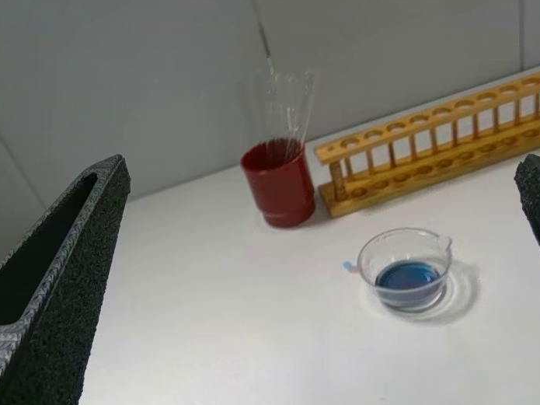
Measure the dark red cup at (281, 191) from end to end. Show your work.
Physical span ≈ 11.0 cm
Edge pixels: (267, 142), (292, 225)
Span in pixels = √((292 - 267)² + (225 - 142)²) = 87 px
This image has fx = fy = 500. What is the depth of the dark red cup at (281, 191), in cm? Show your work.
Depth = focal length · physical span / span in pixels = 500 · 11.0 / 87 = 63.2 cm
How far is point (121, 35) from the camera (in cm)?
68.0
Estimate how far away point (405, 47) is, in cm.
75.7
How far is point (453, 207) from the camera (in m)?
0.568
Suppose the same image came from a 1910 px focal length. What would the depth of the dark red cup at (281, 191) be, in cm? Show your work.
Depth = focal length · physical span / span in pixels = 1910 · 11.0 / 87 = 241.5 cm
